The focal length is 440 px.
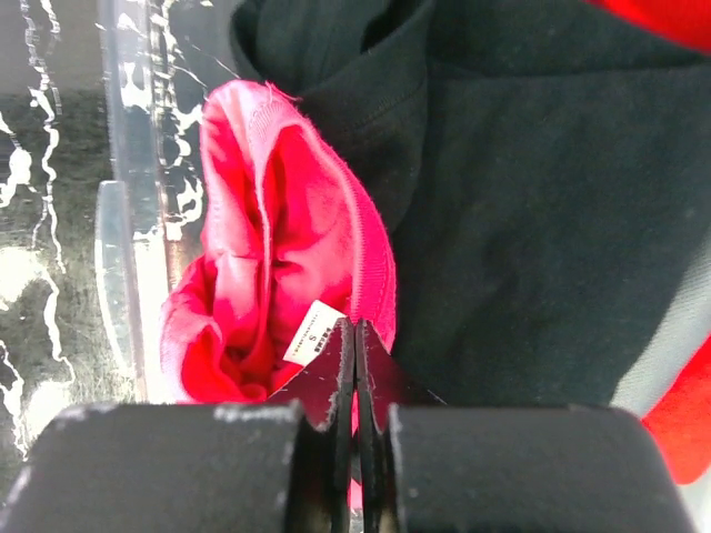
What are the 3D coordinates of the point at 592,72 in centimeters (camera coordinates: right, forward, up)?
(8.9, 16.4, 7.6)

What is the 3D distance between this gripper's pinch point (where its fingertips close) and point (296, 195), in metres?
0.056

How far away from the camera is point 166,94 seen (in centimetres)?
25.9

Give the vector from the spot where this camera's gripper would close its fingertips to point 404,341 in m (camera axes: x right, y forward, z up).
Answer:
(0.021, 0.041, -0.011)

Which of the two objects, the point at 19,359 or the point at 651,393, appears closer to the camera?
the point at 651,393

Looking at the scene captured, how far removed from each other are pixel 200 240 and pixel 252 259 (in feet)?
0.408

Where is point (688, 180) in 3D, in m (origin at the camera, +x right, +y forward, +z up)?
(0.110, 0.144, 0.030)

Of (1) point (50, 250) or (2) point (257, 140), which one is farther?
(1) point (50, 250)

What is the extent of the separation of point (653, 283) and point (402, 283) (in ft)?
0.305

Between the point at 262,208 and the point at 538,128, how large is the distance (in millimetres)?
110

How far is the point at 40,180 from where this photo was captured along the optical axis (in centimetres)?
27.0

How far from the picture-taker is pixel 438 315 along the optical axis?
184 millimetres

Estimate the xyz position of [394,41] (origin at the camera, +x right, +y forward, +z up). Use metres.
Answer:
(0.013, 0.163, 0.087)

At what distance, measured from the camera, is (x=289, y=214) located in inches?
6.68

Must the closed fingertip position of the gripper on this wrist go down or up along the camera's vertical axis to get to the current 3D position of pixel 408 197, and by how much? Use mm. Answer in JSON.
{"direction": "up", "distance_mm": 51}

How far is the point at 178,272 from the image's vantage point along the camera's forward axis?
11.04 inches

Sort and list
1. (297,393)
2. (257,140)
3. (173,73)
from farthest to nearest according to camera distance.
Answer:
(173,73) → (257,140) → (297,393)

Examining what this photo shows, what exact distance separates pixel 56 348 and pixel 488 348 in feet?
0.945

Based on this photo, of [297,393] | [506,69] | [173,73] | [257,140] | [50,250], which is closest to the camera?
[297,393]

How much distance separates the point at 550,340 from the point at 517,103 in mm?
94

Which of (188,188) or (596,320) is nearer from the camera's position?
(596,320)

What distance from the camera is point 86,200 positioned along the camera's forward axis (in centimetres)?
27.3

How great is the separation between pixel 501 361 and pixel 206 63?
0.232m

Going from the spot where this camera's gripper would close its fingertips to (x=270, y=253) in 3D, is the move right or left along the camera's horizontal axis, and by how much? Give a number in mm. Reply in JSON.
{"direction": "left", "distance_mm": 33}

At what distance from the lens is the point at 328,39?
19.3 cm

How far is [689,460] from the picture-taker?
183mm

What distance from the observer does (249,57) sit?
0.202m
